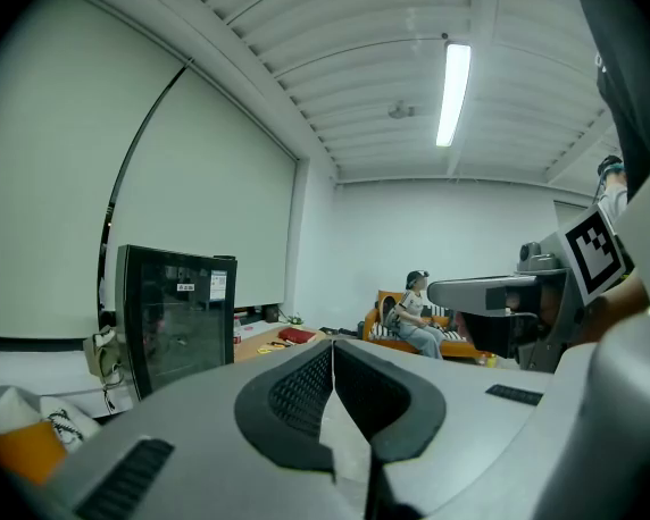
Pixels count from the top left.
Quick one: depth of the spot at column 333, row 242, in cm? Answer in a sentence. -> Measured from the camera, the spot at column 333, row 242 is 297.2 cm away.
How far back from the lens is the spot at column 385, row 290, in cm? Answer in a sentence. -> Seen from the camera, the spot at column 385, row 290 lies at a depth of 257.4 cm.
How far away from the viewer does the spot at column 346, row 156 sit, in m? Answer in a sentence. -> The camera is separated from the spot at column 346, row 156 by 2.514 m.
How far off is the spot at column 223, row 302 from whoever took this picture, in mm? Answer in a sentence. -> The camera sees the spot at column 223, row 302 at a depth of 581 mm.
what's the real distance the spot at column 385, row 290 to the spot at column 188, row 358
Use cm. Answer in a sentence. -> From the spot at column 385, row 290 to the spot at column 188, row 358 it is 255.8 cm.
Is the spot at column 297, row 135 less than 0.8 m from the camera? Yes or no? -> No
